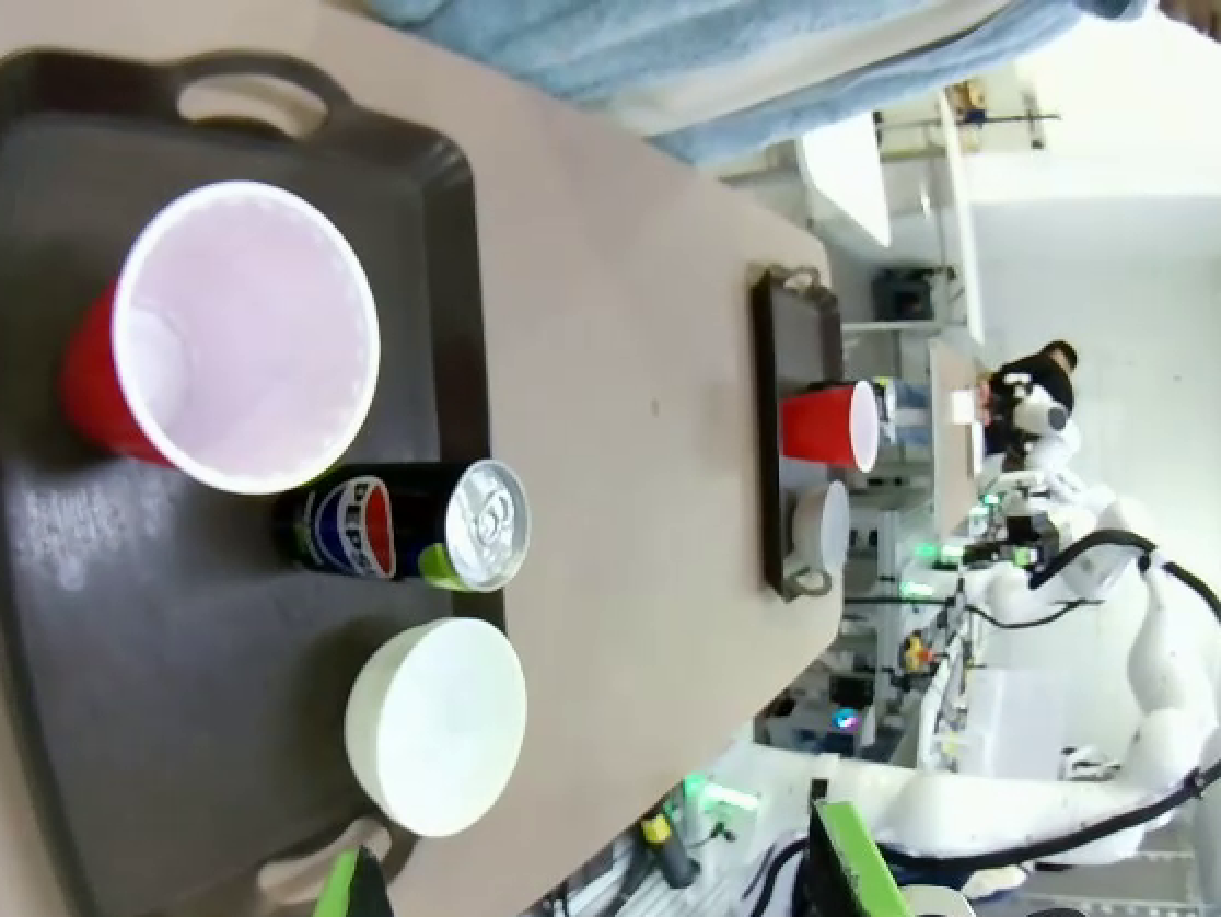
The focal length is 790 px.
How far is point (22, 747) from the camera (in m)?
0.26
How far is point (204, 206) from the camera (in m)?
0.22
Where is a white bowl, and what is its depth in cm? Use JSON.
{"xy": [436, 712], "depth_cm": 39.8}
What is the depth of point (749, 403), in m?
0.85
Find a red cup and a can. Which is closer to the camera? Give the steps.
Red cup: pixel (830, 425), depth ≈ 85.7 cm
Can: pixel (436, 524), depth ≈ 30.2 cm
Depths: 30.2 < 85.7
Closer: can
